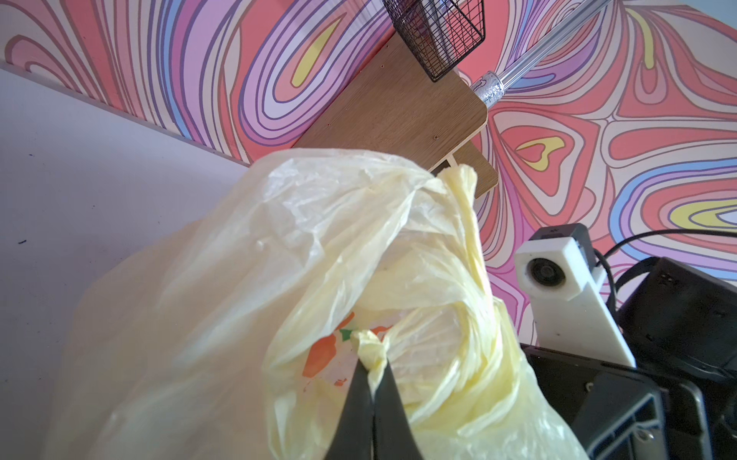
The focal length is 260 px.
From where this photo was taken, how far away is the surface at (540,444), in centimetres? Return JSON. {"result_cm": 10}
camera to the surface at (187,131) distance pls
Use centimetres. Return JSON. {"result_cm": 46}
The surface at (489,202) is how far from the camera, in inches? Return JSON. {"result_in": 29}
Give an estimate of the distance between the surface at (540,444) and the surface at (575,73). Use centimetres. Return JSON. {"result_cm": 88}
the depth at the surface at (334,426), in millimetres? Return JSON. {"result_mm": 97}
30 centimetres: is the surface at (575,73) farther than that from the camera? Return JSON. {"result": true}
